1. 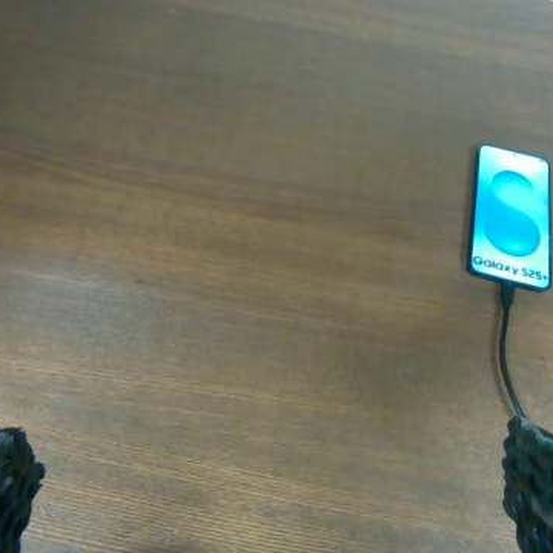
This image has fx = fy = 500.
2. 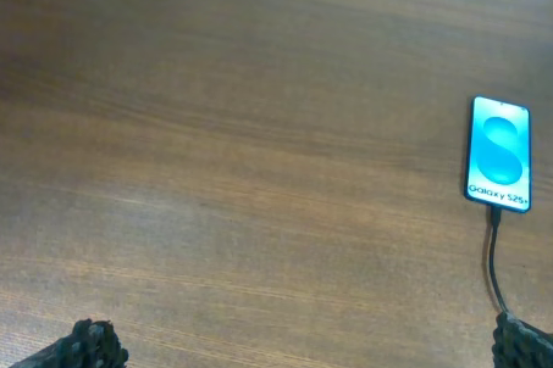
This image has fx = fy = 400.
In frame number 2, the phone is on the right.
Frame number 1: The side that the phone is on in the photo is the right.
